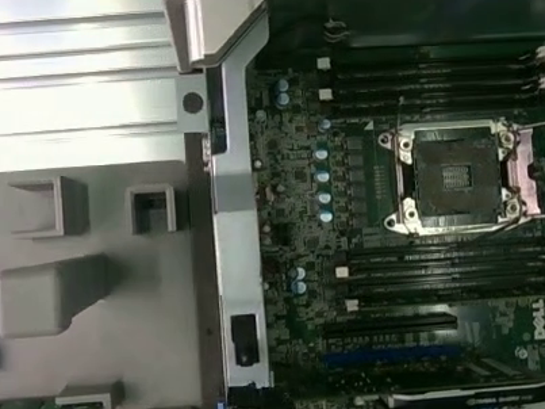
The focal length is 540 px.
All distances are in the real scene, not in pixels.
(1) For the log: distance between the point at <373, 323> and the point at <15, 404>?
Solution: 24.6 centimeters
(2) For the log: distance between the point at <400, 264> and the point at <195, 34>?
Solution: 22.0 centimeters
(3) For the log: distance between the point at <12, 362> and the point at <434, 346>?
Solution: 28.5 centimeters
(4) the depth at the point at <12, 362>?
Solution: 34.8 centimeters
